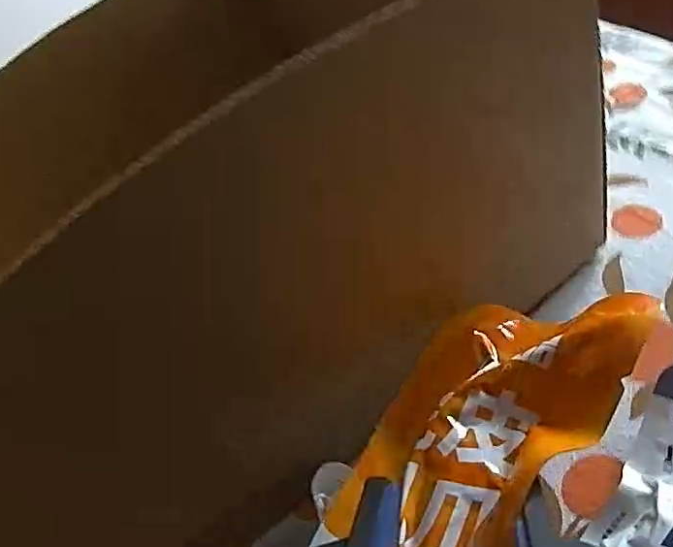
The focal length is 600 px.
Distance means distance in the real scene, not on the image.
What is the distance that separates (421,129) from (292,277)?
4.4cm

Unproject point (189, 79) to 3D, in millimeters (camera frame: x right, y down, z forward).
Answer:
(-87, -111, 322)

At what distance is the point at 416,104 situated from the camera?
128 millimetres

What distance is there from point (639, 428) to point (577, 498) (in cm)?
3.0

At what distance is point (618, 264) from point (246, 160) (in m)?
0.15

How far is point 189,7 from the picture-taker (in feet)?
0.99

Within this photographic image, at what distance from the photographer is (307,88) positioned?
0.11 meters

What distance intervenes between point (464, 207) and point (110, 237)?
0.09 meters

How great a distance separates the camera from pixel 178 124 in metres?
0.33

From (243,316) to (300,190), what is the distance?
3.0 cm

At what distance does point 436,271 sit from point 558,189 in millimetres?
49

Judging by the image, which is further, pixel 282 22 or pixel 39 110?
pixel 282 22

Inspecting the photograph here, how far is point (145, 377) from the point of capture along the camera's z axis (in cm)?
12.3

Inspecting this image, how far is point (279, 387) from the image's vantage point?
0.15 metres

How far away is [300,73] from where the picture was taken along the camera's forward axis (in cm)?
10.9

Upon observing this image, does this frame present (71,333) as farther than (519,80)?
No

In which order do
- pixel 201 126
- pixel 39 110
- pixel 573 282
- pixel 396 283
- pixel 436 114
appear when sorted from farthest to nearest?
pixel 39 110, pixel 573 282, pixel 396 283, pixel 436 114, pixel 201 126

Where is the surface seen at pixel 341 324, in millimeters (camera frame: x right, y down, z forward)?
(1, 13, 150)

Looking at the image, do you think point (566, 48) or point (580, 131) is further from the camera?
point (580, 131)

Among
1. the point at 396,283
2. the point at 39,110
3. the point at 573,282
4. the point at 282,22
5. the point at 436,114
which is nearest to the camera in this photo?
the point at 436,114

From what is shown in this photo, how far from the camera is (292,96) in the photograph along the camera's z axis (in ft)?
0.36

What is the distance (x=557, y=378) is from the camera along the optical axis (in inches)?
4.72

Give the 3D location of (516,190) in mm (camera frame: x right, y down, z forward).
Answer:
(50, -24, 163)
